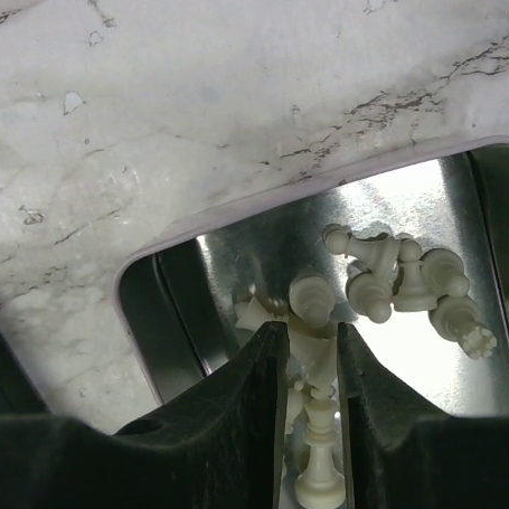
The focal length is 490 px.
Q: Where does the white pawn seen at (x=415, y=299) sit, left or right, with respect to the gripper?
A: right
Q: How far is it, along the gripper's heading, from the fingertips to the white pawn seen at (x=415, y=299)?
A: 0.7 inches
